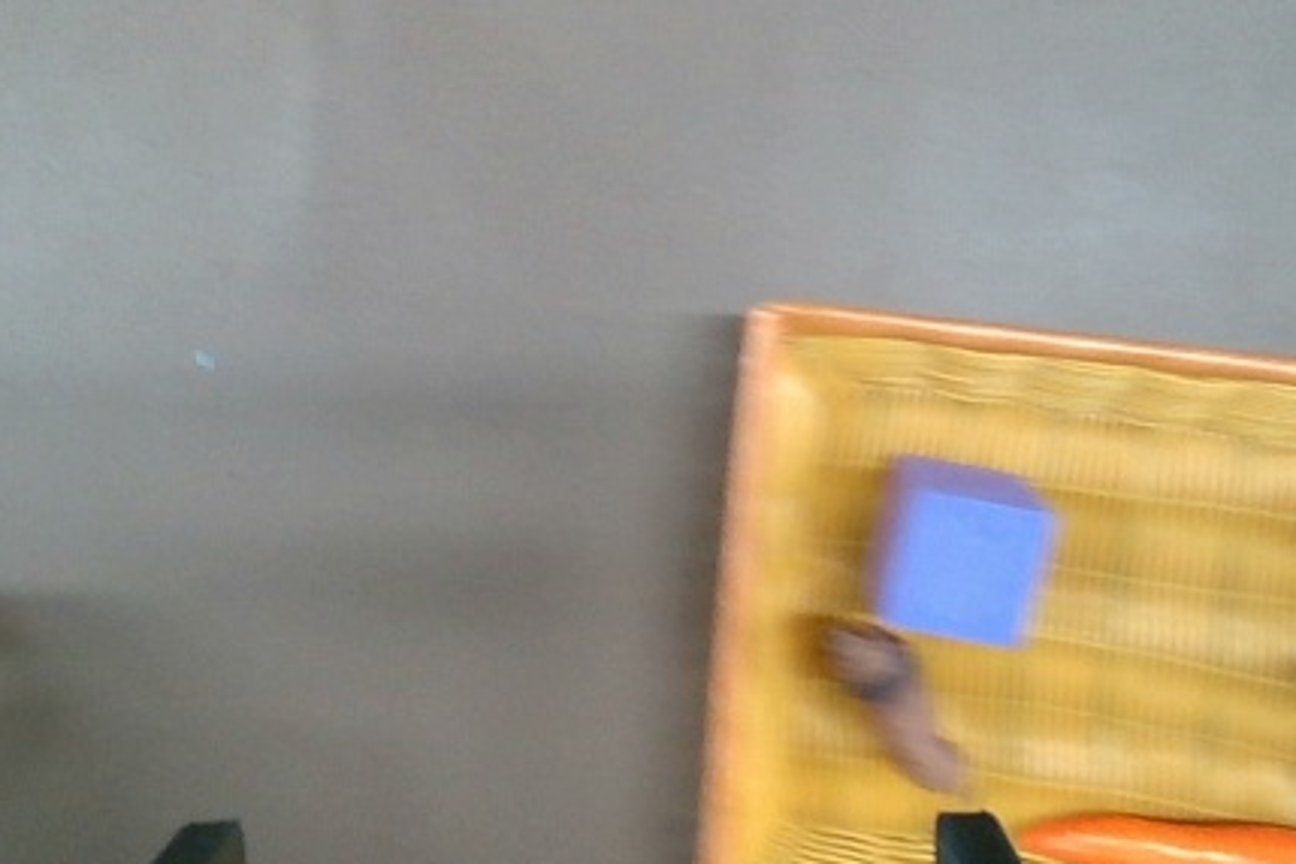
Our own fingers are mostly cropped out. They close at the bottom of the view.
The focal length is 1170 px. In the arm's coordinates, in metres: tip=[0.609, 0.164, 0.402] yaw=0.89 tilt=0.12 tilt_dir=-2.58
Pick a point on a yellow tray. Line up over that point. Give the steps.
Yellow tray: at (1228, 490)
Spot straight below the gripper: (737, 469)
Offset right in the picture ≈ 0.223 m
Offset up in the picture ≈ -0.010 m
Picture right, in the arm's axes = (cos(yaw), sin(yaw)) = (cos(0.89), sin(0.89)) = (0.629, 0.777)
Picture up, in the arm's axes = (-sin(yaw), cos(yaw)) = (-0.777, 0.629)
Move = offset right * picture right + offset up * picture up = 0.223 * (0.629, 0.777) + (-0.010) * (-0.777, 0.629) = (0.148, 0.167) m
Goal = tip + move = (0.609, 0.164) + (0.148, 0.167) = (0.757, 0.331) m
Distance to move = sqrt(0.148^2 + 0.167^2) = 0.223 m
Lined up to begin with (within 0.02 m)? 0.223 >= 0.02, so no
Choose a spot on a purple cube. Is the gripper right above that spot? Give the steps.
Purple cube: at (959, 554)
Spot straight below the gripper: (737, 469)
Offset right in the picture ≈ 0.094 m
Offset up in the picture ≈ -0.028 m
Picture right, in the arm's axes = (cos(yaw), sin(yaw)) = (cos(0.89), sin(0.89)) = (0.629, 0.777)
Picture up, in the arm's axes = (-sin(yaw), cos(yaw)) = (-0.777, 0.629)
Move = offset right * picture right + offset up * picture up = 0.094 * (0.629, 0.777) + (-0.028) * (-0.777, 0.629) = (0.081, 0.055) m
Goal = tip + move = (0.609, 0.164) + (0.081, 0.055) = (0.690, 0.219) m
Distance to move = sqrt(0.081^2 + 0.055^2) = 0.098 m
Lined up (within 0.02 m)? 0.098 >= 0.02, so no
